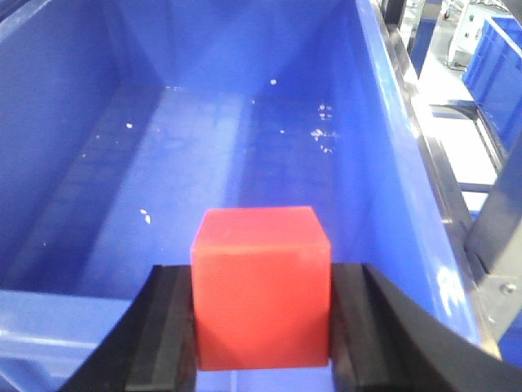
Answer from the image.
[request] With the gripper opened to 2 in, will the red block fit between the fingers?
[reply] yes
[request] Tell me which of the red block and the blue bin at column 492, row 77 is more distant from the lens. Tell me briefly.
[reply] The farther one is the blue bin.
